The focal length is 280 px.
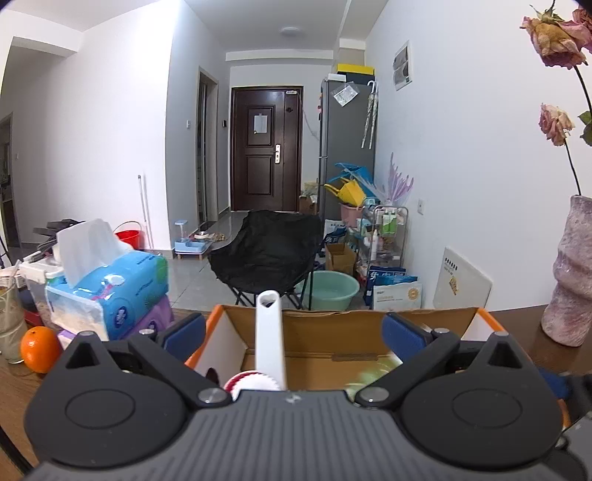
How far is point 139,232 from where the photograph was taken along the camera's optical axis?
7.931 feet

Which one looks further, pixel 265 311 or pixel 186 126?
pixel 186 126

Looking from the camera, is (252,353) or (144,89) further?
(144,89)

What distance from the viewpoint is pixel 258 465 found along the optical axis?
0.124 ft

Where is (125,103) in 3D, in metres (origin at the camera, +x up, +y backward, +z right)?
(1.374, -2.023, -1.621)

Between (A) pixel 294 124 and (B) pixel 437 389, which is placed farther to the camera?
(A) pixel 294 124

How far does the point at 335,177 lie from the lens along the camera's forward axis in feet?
8.391

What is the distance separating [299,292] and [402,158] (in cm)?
124.3

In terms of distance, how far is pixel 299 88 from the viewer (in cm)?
386.7

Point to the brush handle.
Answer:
(270, 333)

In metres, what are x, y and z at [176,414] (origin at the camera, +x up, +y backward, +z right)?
(-0.037, -0.048, -0.026)

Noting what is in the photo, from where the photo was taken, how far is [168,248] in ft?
8.239

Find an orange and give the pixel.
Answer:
(39, 350)

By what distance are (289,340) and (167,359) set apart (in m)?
0.254

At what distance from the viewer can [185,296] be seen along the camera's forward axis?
187.8 centimetres

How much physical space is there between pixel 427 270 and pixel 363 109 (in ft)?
6.022

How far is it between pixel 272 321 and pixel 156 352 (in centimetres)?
19.8

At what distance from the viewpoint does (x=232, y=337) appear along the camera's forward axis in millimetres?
297

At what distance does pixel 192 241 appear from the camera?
8.575 feet
